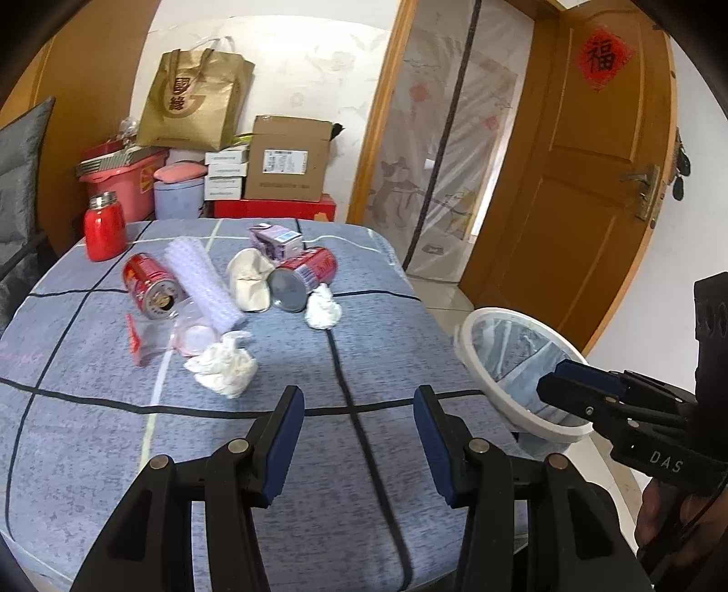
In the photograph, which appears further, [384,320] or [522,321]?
[522,321]

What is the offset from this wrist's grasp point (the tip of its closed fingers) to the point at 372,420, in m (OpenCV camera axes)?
(0.009, 0.043, 0.073)

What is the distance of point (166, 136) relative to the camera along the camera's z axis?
52.9cm

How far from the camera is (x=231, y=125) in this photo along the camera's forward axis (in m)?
0.62

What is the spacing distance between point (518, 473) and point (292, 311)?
26.6 cm

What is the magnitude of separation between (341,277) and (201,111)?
670 millimetres

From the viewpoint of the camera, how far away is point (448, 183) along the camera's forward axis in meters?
1.30

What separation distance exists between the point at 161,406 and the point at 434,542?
21.3 cm

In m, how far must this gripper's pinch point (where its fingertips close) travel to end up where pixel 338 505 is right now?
0.08

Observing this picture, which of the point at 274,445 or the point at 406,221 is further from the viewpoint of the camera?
the point at 406,221

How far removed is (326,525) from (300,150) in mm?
867

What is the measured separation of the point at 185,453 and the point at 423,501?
0.16 m

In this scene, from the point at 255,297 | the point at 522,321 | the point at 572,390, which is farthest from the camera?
the point at 522,321

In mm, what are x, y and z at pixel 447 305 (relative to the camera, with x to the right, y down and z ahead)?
(471, -69, 1484)

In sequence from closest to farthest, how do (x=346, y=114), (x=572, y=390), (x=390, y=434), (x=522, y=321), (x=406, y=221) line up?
(x=572, y=390), (x=390, y=434), (x=522, y=321), (x=346, y=114), (x=406, y=221)

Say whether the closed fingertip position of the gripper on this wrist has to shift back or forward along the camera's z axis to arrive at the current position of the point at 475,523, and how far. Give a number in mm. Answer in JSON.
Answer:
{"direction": "back", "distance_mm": 82}

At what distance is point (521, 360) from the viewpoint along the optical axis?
433 mm

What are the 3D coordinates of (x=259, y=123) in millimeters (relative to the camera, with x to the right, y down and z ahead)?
(-292, -559, 620)

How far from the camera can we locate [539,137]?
3.050 ft

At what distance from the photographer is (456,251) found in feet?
5.19

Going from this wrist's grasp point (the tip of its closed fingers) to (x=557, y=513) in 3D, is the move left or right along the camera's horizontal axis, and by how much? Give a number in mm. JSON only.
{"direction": "right", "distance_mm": 49}

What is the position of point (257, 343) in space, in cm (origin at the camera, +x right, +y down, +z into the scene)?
(-9.6, 2.3, 24.8)

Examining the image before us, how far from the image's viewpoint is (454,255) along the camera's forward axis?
1.60 m

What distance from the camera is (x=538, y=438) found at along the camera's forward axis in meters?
0.23

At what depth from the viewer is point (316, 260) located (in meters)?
0.31

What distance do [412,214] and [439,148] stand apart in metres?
0.39

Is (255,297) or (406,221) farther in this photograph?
(406,221)
